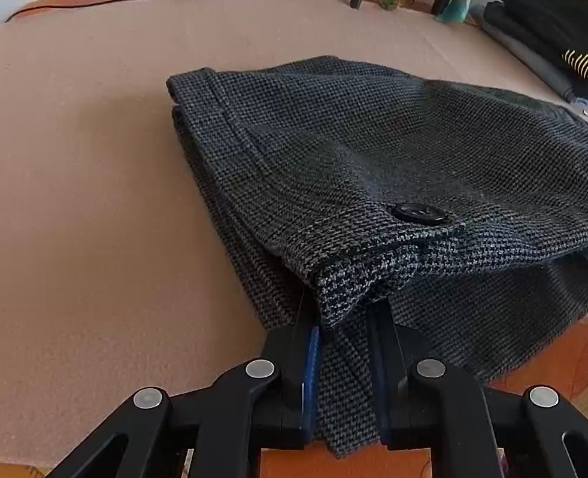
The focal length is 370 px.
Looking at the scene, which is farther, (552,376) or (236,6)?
(236,6)

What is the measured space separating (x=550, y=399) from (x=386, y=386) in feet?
0.123

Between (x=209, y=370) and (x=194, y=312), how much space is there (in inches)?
1.20

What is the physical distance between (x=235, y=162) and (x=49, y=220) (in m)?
0.126

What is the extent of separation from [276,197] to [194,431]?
0.112 metres

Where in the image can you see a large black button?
[417, 214]

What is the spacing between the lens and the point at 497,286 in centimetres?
17.9

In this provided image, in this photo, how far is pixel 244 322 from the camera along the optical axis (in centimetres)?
18.0

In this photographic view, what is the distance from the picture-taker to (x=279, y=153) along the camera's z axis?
0.598 feet

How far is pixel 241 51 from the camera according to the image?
12.85 inches

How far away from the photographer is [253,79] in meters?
0.223

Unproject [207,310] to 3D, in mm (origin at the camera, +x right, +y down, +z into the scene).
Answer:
(-44, 36, 180)

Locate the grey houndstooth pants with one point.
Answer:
[382,163]

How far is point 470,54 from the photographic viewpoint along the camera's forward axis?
17.29 inches

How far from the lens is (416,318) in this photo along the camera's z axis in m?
0.166

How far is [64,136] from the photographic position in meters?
0.229

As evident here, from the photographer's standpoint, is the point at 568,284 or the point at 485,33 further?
the point at 485,33

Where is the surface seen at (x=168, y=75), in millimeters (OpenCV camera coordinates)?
(-114, -139, 287)

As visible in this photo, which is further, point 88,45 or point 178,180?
point 88,45
